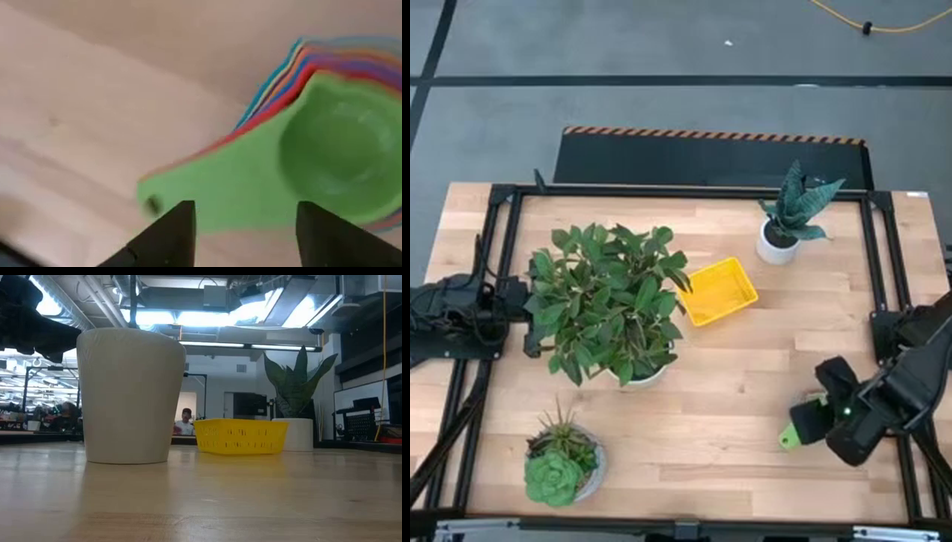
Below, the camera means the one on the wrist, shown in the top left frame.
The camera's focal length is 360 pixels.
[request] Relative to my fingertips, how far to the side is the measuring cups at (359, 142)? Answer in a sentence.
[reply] To be in line with the measuring cups at (359, 142), the fingertips should slide 4.6 cm right.
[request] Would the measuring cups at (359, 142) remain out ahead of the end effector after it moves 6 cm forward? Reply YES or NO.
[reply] NO
